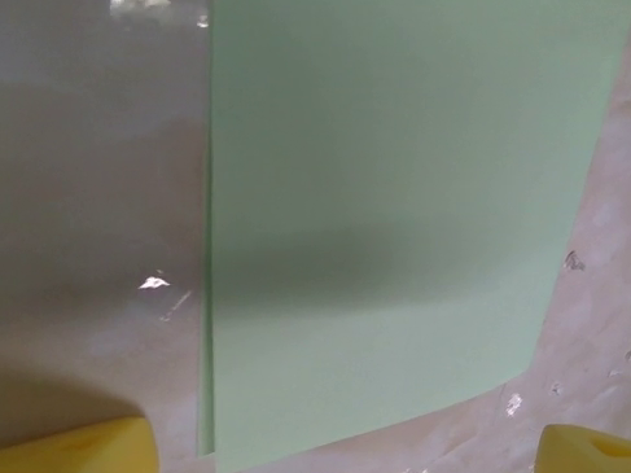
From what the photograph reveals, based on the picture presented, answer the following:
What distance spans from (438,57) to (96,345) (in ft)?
0.251

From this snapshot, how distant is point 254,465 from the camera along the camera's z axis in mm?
112

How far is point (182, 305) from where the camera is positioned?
0.285ft

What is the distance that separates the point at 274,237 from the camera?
0.297 ft

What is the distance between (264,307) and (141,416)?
29 mm

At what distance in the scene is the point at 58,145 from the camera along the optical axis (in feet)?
0.226

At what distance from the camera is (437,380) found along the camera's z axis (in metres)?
0.132

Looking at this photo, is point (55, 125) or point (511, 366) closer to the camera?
point (55, 125)

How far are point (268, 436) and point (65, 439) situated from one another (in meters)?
0.043

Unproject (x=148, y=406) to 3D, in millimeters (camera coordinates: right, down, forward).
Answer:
(-30, 30, 91)

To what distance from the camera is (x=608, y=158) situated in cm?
13.1

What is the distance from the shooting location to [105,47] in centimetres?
6.7

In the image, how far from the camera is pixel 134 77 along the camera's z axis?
70mm

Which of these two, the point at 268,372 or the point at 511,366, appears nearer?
the point at 268,372

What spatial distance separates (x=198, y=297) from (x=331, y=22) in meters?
0.049

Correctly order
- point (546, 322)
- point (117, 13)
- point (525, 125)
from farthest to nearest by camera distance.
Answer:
point (546, 322)
point (525, 125)
point (117, 13)

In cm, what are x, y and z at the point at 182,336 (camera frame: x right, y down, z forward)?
(-2.3, 1.7, 8.9)

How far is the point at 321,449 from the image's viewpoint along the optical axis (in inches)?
4.74

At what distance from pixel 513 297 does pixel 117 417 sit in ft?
0.330

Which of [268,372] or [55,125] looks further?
[268,372]

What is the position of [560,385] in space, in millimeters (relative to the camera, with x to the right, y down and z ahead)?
(86, 52, 171)

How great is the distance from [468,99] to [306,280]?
0.156 feet

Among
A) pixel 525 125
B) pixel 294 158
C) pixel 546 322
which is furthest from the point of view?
pixel 546 322
